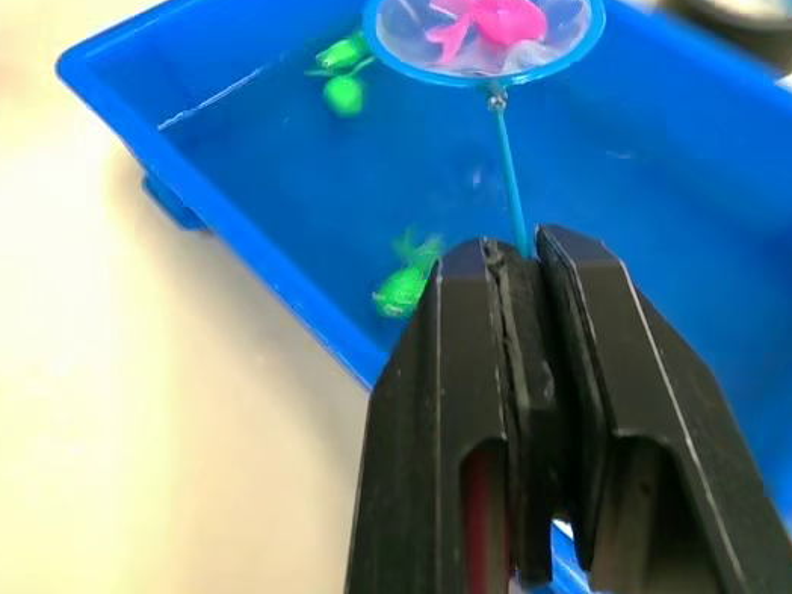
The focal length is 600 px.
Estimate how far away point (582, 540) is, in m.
0.063
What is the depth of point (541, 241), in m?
0.084
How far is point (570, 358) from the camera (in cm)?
6.5
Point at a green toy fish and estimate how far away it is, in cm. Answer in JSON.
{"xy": [398, 298], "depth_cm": 25.1}
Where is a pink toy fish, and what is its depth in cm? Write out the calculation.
Position in the image: (505, 18)
Endpoints: (434, 6), (545, 17)
Size in pixels = sqrt((545 - 434)^2 + (17 - 6)^2) = 112 px
Physical size: about 3.7 cm
Depth = focal length * physical size / size in pixels = 600 * 3.7 / 112 = 19.8 cm
